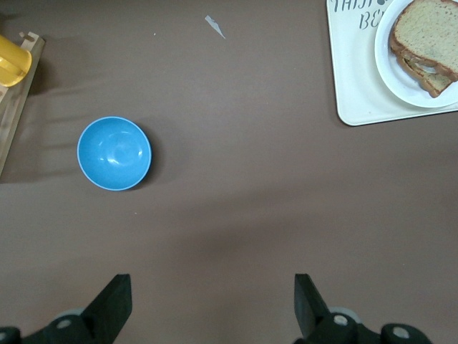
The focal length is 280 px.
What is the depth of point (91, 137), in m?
0.514
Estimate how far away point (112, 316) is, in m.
0.127
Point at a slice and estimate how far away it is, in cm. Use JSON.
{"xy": [424, 36], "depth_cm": 47.7}
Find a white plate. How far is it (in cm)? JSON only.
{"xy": [406, 87], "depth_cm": 53.0}
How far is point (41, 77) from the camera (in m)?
0.538
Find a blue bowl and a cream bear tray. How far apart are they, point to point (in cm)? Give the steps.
Blue bowl: at (113, 152), depth ≈ 54.4 cm
Cream bear tray: at (366, 102), depth ≈ 54.1 cm
Gap across the image ≈ 50.8 cm
Depth gap = 54.4 - 54.1 = 0.3 cm
Straight-line distance = sqrt(gap across the image^2 + depth gap^2) = sqrt(50.8^2 + 0.3^2) = 50.8 cm
